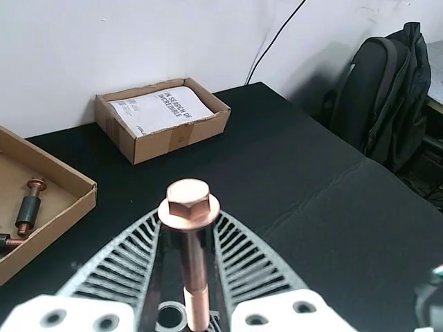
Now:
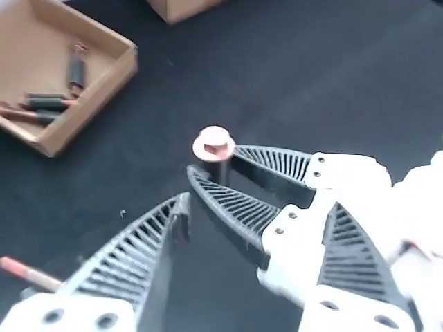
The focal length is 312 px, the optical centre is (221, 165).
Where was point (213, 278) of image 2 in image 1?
out of view
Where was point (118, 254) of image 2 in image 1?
on the gripper
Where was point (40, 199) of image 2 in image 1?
out of view
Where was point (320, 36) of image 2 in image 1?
[273, 181]
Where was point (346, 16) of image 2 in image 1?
[294, 165]
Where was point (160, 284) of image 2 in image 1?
on the gripper
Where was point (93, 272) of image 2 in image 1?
on the gripper
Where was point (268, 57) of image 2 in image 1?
[227, 198]
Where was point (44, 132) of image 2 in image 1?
out of view
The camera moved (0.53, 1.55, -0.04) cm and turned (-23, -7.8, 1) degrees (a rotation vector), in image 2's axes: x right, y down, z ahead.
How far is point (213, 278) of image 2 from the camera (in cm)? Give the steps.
Same point in image 1: out of view, so can't triangulate
Estimated depth ≈ 30.7 cm
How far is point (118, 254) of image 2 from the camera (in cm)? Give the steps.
Same point in image 1: it moves with the camera, so can't triangulate
Estimated depth ≈ 9.3 cm
